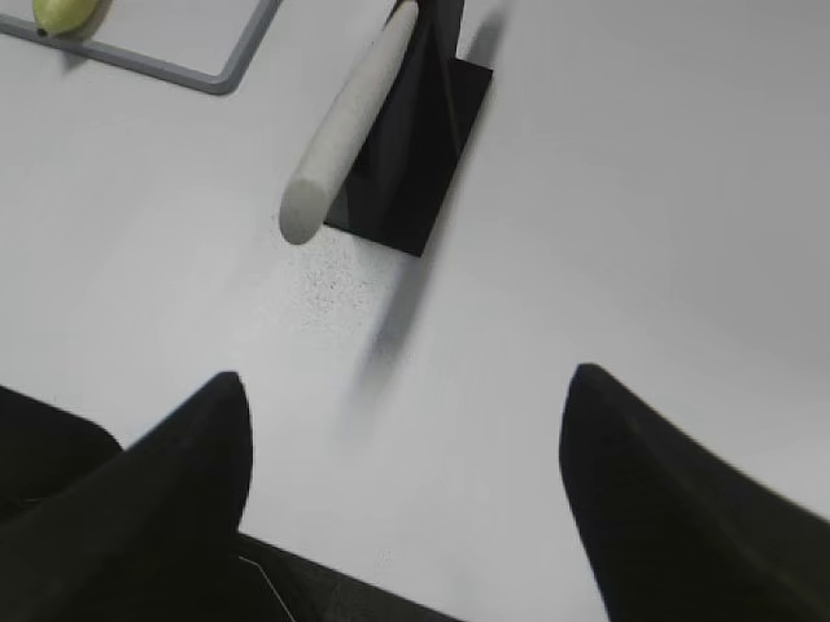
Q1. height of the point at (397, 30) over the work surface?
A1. About 13.3 cm.

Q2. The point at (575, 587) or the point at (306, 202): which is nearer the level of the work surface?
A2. The point at (575, 587).

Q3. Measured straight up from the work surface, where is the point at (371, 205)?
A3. About 4.3 cm.

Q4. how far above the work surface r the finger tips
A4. About 24.4 cm.

